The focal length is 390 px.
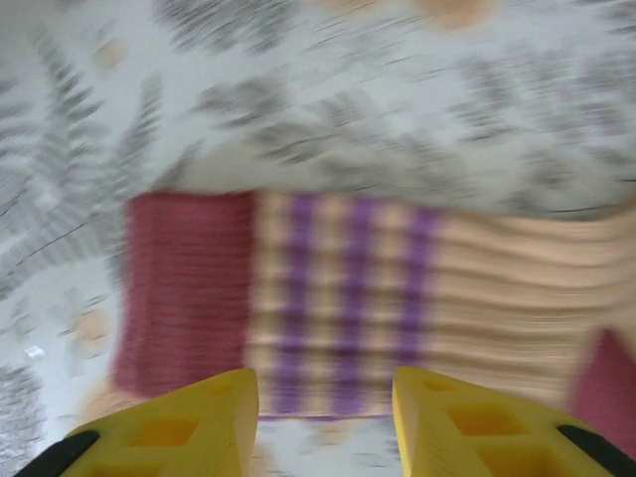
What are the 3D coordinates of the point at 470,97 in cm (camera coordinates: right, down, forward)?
(5.7, -5.3, 14.6)

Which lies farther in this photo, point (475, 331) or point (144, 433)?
point (475, 331)

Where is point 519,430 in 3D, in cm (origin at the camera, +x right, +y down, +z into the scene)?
(3.3, 3.2, 6.3)

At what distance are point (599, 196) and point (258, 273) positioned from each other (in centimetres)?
13.6

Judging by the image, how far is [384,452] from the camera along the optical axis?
0.504 feet

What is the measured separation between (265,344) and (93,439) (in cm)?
8.1

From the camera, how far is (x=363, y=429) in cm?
15.3

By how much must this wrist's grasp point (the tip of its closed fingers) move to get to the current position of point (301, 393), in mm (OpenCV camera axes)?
(-8, 22, 51)

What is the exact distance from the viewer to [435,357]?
0.475 feet

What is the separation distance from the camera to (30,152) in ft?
0.46

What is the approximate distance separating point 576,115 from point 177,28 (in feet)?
0.51

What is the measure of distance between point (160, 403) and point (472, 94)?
0.14 metres

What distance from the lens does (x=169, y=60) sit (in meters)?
0.14

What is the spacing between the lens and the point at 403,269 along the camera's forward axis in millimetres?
140

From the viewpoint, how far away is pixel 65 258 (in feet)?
0.47

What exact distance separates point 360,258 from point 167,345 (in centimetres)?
7.6

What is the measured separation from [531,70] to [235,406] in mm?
155

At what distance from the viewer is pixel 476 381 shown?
5.83 inches

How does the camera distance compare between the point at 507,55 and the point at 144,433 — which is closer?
the point at 144,433

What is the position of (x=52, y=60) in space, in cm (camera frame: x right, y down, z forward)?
(-9.7, -6.4, 13.9)

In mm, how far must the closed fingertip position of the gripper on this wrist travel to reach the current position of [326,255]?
55

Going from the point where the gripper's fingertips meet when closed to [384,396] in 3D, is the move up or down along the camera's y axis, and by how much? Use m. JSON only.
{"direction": "down", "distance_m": 0.024}

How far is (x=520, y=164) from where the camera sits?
149 mm

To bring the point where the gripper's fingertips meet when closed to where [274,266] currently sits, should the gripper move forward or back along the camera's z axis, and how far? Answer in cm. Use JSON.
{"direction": "forward", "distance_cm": 4.5}
